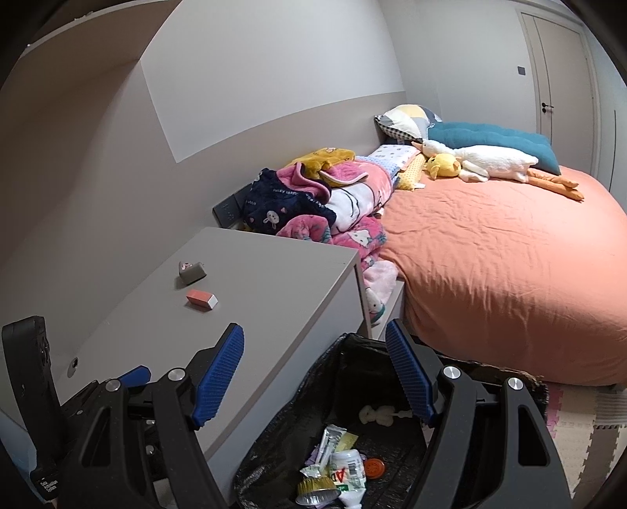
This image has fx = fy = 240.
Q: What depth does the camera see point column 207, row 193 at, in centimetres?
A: The camera is 65.8 centimetres from point column 207, row 193.
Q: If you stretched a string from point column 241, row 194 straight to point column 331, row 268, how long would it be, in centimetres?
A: About 51.1 centimetres.
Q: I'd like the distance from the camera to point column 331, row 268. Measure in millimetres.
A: I'd estimate 384 millimetres.
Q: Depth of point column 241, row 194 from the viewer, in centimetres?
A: Looks like 74.9 centimetres.
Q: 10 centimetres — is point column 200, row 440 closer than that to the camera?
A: No
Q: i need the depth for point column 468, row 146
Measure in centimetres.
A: About 122.3 centimetres.
